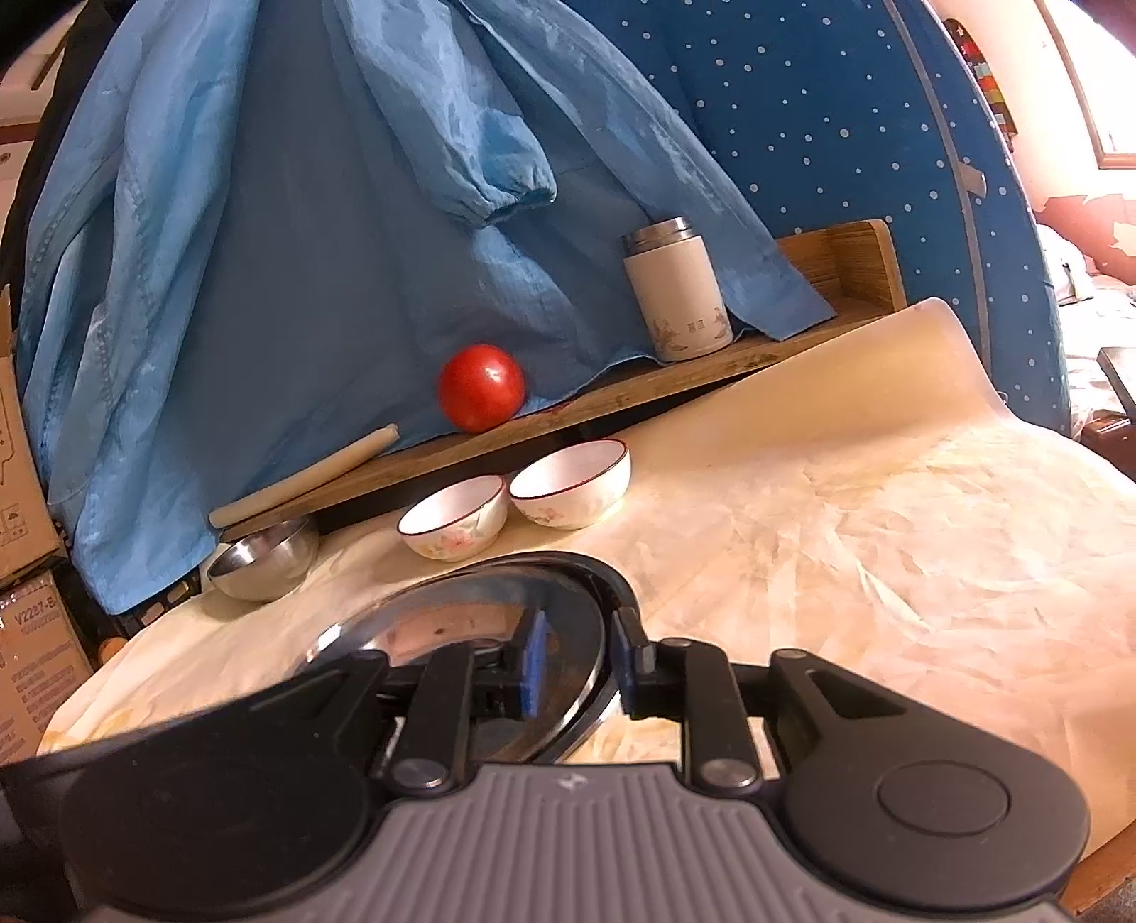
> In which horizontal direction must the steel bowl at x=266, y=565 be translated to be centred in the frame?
right
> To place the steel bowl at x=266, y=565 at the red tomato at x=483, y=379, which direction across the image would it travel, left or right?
right
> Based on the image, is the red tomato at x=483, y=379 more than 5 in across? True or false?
false
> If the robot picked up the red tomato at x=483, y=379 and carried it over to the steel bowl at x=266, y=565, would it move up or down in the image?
down
